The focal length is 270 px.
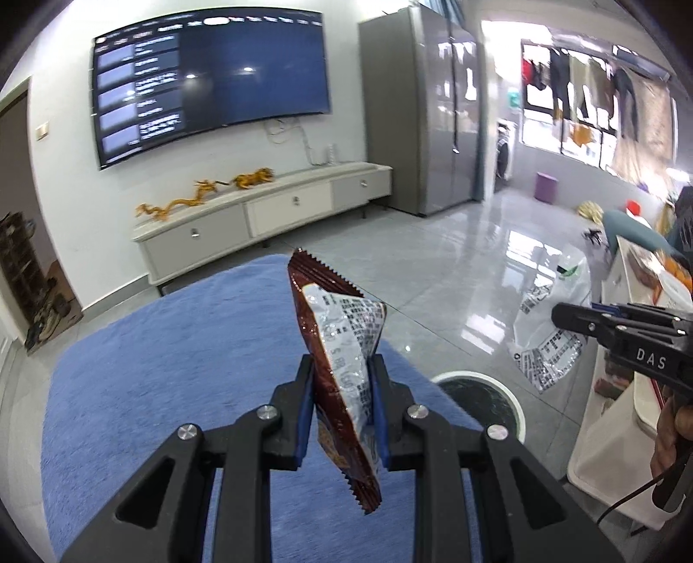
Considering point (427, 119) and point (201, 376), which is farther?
point (427, 119)

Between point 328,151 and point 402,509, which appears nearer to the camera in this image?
point 402,509

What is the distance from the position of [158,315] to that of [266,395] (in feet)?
0.918

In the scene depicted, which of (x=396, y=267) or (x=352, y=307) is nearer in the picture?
(x=352, y=307)

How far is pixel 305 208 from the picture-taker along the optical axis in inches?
63.74

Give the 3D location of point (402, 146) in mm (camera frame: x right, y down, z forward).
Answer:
(452, -1098, 1748)

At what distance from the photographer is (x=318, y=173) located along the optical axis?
5.438 feet

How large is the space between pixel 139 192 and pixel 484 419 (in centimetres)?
181.7

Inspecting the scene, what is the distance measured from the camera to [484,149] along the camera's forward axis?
79.74 inches

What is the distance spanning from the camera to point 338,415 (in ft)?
0.324

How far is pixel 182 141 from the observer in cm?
114.4

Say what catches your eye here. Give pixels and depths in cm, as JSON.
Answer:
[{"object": "grey tall cupboard", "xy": [425, 117], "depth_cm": 149.4}, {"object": "long low TV cabinet", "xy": [269, 212], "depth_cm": 147.0}, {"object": "wall screen", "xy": [208, 82], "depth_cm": 99.7}, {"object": "blue carpet", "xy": [173, 368], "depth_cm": 30.1}, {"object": "bin", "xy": [481, 379], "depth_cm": 49.1}]

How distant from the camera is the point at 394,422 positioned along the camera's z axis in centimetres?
7.9

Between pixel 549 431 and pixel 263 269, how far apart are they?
945 millimetres

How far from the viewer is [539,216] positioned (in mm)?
2110

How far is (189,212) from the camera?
3.910 ft

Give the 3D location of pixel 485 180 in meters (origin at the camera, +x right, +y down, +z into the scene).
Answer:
(1.445, -1.128, 2.228)

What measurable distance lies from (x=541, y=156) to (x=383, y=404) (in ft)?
12.959
